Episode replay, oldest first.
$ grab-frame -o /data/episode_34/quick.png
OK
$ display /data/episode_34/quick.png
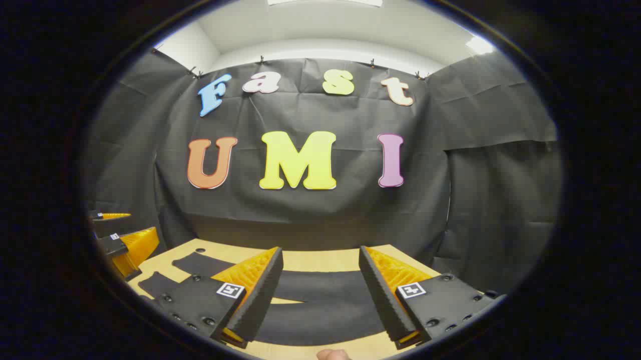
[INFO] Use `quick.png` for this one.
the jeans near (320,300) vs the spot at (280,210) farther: spot at (280,210)
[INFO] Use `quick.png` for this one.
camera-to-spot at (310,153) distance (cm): 75.4
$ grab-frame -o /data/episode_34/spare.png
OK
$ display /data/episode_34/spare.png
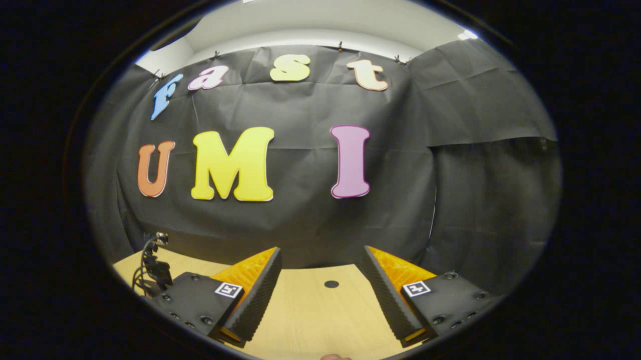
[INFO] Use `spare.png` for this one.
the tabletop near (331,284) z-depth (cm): 51.4
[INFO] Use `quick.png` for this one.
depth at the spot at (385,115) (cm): 86.0
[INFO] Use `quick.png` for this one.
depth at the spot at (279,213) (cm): 73.2
